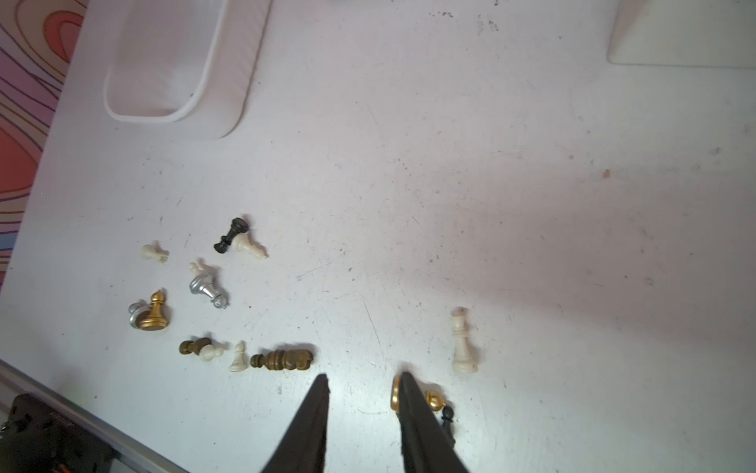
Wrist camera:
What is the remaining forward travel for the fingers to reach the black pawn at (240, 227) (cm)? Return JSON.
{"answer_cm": 19.6}
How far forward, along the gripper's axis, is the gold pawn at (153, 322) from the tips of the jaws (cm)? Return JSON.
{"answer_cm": 16.0}
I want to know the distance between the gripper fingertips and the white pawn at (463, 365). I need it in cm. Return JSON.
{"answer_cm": 13.3}
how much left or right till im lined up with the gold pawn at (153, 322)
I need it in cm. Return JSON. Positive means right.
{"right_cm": -23.8}
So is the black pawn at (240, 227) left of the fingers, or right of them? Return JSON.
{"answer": "left"}
